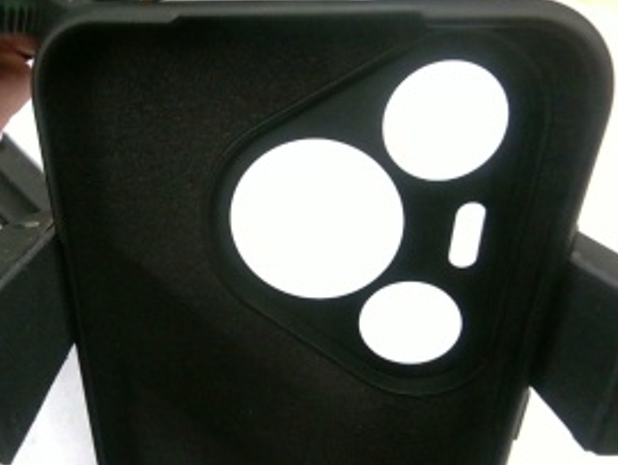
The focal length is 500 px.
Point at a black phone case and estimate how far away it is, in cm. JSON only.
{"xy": [262, 422], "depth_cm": 8.9}
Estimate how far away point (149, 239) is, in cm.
8.1
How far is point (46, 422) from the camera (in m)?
0.251
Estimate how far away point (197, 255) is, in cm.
8.1
